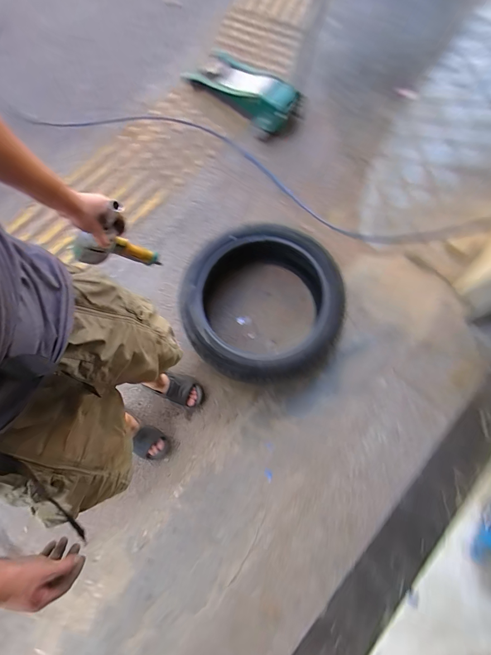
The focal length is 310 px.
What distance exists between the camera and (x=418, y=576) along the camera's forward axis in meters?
1.007

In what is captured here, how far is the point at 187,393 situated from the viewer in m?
1.134

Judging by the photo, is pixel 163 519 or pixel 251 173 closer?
pixel 163 519

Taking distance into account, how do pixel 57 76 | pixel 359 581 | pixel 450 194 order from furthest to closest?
pixel 57 76, pixel 450 194, pixel 359 581

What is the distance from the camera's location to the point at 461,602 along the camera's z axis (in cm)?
97.1

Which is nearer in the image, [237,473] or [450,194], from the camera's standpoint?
[237,473]

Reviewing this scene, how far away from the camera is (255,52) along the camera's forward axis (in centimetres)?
125.8

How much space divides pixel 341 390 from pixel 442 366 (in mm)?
381

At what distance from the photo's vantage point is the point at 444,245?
1137mm

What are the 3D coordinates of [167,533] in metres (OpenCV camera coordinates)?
(-0.261, 0.690, 1.046)

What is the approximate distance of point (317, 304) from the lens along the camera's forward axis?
46.57 inches

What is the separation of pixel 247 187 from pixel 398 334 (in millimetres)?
824

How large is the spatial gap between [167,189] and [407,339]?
111.1 cm

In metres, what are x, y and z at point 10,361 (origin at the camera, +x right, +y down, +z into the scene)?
(-0.267, 0.039, 0.355)

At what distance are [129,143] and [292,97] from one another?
0.654m

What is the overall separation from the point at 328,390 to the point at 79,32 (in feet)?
6.015

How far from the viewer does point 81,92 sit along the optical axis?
1363 mm

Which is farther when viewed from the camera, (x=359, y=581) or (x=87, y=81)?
(x=87, y=81)

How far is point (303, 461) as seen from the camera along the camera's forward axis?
3.552ft

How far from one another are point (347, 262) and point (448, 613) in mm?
1228

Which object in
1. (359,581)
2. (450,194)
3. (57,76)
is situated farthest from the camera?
(57,76)

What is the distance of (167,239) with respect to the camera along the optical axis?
1259mm

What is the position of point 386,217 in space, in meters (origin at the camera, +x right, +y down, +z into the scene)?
(0.570, -0.444, 1.255)
